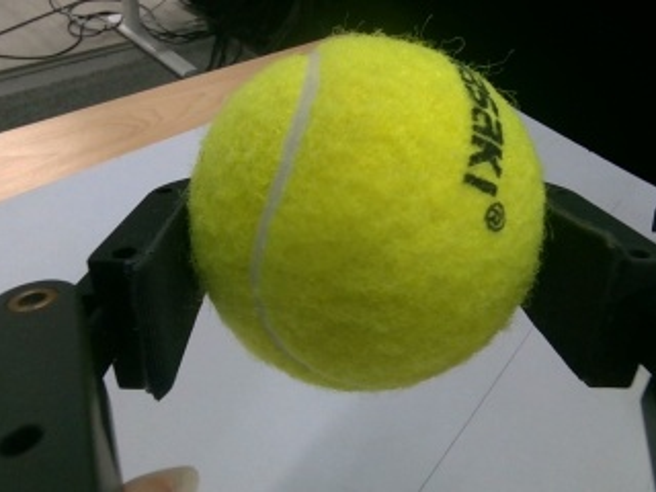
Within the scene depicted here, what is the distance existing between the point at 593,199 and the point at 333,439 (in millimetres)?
352

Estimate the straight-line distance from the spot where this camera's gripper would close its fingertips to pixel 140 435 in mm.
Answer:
163

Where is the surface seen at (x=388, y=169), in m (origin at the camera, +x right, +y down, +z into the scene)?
(0.009, -0.012, 0.067)

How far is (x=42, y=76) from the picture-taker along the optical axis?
5.139 ft

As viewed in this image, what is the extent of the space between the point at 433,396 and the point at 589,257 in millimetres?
187

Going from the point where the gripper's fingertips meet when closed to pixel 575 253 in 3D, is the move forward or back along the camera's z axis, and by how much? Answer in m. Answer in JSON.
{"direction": "back", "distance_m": 0.021}

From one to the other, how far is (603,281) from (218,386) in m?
0.195

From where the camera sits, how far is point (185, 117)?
1.382 feet

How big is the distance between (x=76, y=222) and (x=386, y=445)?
0.759ft

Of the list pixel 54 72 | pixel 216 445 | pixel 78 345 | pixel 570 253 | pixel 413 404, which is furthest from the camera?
pixel 54 72

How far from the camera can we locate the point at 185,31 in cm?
195.6

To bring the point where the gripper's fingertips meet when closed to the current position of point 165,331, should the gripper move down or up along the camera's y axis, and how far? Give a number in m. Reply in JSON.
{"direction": "down", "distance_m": 0.020}

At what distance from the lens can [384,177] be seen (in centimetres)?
6.7

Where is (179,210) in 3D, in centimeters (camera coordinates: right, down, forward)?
(-3.1, -0.7, 9.2)

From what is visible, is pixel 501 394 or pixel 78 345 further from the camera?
pixel 501 394

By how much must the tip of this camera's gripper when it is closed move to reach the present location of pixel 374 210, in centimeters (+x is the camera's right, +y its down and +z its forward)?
(0.2, -0.1, -4.1)

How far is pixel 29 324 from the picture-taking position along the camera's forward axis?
2.61 inches

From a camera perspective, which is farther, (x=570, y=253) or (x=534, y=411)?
(x=534, y=411)

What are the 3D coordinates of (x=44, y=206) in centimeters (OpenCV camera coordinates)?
(-18.6, -2.6, 28.9)

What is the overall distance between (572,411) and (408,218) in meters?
0.259

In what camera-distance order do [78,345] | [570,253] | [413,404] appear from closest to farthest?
[78,345] → [570,253] → [413,404]

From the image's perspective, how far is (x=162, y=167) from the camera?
0.334 metres

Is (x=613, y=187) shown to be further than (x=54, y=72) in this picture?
No

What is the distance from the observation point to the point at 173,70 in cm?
170.9

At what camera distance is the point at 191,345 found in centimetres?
24.1

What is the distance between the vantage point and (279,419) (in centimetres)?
22.4
